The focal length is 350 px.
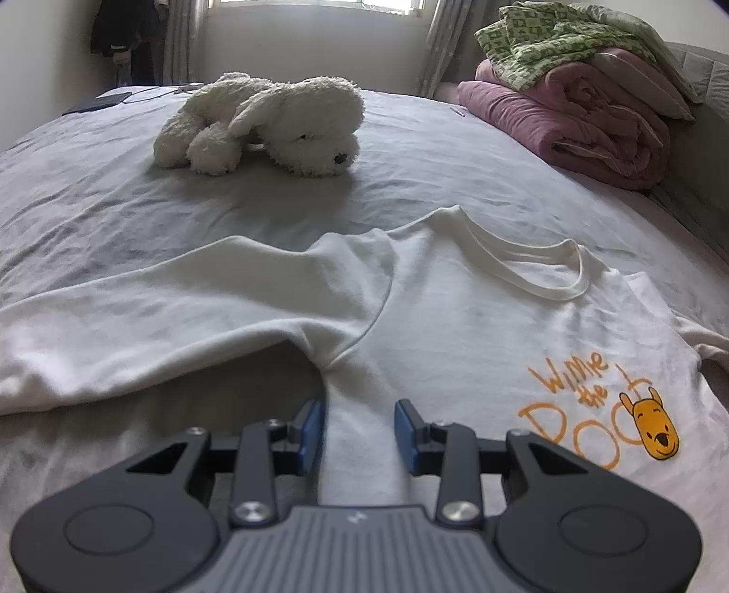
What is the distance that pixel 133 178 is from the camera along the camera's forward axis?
0.34m

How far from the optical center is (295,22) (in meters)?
1.72

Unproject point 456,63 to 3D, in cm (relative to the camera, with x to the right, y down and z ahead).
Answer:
(57.8, -147.0, 182.6)

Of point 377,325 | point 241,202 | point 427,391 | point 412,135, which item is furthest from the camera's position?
point 412,135

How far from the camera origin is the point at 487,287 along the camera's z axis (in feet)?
0.84

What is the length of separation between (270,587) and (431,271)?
23.7 cm

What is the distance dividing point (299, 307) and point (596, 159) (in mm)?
921

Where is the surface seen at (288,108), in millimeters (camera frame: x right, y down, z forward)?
(-82, -208, 345)

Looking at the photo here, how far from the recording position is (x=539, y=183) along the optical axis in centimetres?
55.4

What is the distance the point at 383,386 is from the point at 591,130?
92.1 centimetres

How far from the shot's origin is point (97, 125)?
2.021 feet

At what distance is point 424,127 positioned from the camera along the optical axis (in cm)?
74.3

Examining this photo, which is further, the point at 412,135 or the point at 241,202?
the point at 412,135

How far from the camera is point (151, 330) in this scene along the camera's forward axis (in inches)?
7.09

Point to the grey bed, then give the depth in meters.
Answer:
[98,219], 0.266 meters

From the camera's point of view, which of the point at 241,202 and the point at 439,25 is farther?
the point at 439,25

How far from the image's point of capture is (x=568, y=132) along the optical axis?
0.71 m

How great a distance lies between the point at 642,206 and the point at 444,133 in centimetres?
53.5
